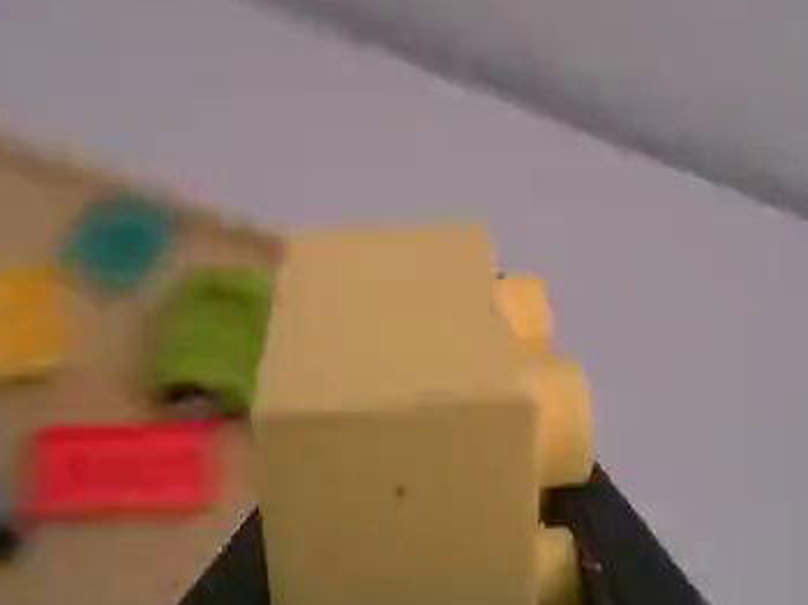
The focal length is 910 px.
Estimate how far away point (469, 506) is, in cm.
6.6
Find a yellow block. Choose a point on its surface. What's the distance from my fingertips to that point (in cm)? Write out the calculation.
Where the fingertips would meet: at (439, 504), depth ≈ 9.5 cm
Yellow block: at (398, 469), depth ≈ 6.4 cm
Ahead = object depth - fingertip depth = 6.4 - 9.5 = -3.1 cm
Right of the fingertips ≈ -0.3 cm
Down from the fingertips ≈ -1.4 cm
Total distance = √(ahead² + right² + down²) = √((-3.1)² + (-0.3)² + (-1.4)²) = 3.4 cm
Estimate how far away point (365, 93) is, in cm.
49.8
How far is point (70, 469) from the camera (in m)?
0.318
